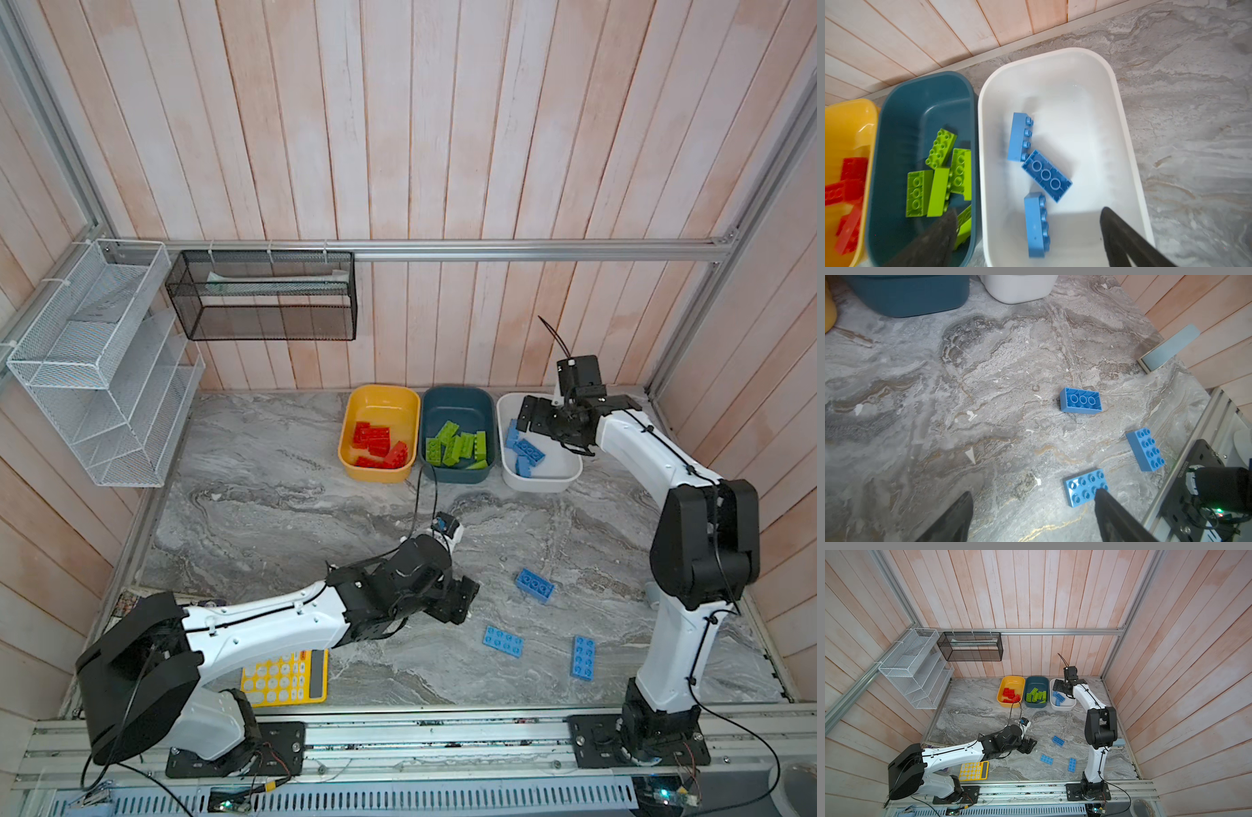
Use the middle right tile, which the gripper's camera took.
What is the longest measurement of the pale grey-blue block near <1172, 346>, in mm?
146
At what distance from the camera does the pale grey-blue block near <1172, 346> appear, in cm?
30.4
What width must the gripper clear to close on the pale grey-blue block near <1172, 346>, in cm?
3.2
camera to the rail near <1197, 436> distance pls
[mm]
326
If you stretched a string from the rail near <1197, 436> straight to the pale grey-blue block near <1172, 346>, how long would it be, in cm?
19.1
